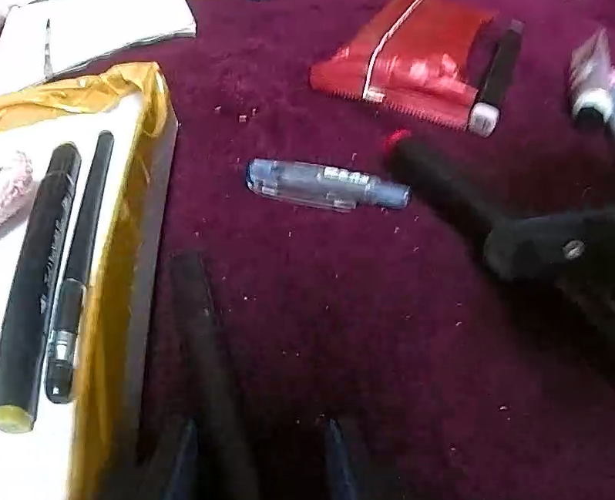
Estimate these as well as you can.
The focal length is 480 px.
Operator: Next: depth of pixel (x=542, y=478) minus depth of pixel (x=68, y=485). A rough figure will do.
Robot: 3 cm
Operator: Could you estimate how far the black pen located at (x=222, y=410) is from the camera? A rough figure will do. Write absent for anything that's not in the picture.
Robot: 13 cm
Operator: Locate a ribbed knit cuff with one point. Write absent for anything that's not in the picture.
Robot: absent
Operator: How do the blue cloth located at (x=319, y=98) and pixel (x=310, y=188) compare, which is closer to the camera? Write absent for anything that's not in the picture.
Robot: absent
